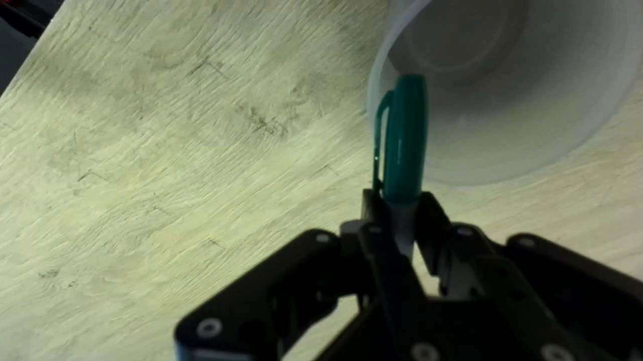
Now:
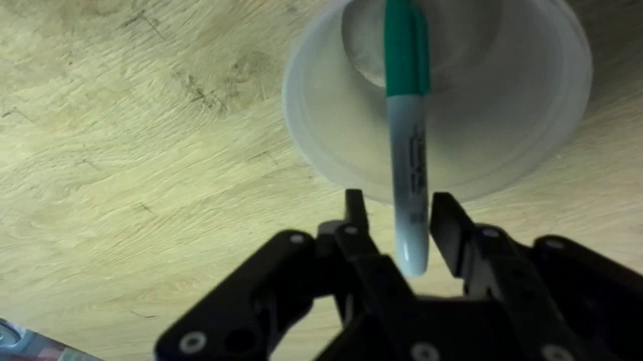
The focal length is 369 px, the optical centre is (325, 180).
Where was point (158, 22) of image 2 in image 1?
[222, 64]
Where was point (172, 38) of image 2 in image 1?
[234, 76]
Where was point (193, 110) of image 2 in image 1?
[256, 139]
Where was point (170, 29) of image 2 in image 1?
[232, 69]
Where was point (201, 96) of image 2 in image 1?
[263, 124]
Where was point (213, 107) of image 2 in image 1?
[274, 132]
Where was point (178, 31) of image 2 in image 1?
[240, 68]
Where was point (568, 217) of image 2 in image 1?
[627, 171]
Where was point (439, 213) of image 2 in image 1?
on the gripper
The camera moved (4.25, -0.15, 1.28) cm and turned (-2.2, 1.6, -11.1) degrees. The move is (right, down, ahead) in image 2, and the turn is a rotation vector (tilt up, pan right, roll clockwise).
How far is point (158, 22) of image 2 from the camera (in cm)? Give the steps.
Match in image 1: (222, 64)
Lens distortion: small
Corrected for the turn = (222, 64) rotated by (2.2, -1.6, 11.1) degrees = (236, 28)
Shift in x = 236 - 158 = 78 px
Pixels from centre = 236 - 325 = -89 px
Depth = (focal length · move right - pixels from centre · move ahead) / shift = (369 · 4.25 - (-89) · 1.28) / 78 = (1568.25 - (-113.92)) / 78 = 1682.17 / 78 = 21.6 cm
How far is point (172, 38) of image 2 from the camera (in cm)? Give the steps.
Match in image 1: (234, 76)
Lens distortion: small
Corrected for the turn = (234, 76) rotated by (2.2, -1.6, 11.1) degrees = (245, 43)
Shift in x = 245 - 172 = 73 px
Pixels from centre = 245 - 325 = -80 px
Depth = (focal length · move right - pixels from centre · move ahead) / shift = (369 · 4.25 - (-80) · 1.28) / 73 = (1568.25 - (-102.4)) / 73 = 1670.65 / 73 = 22.9 cm
